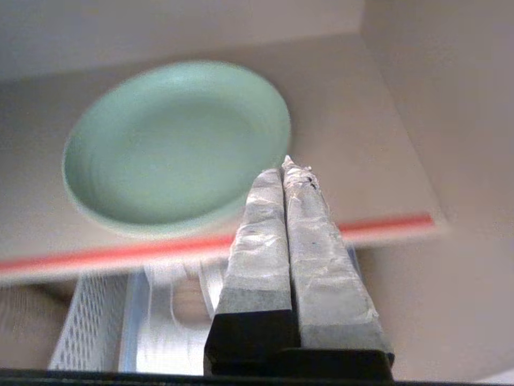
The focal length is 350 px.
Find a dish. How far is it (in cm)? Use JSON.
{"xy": [178, 145], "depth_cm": 33.8}
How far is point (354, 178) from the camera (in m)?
0.289
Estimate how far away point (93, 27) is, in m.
0.387
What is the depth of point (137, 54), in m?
0.417
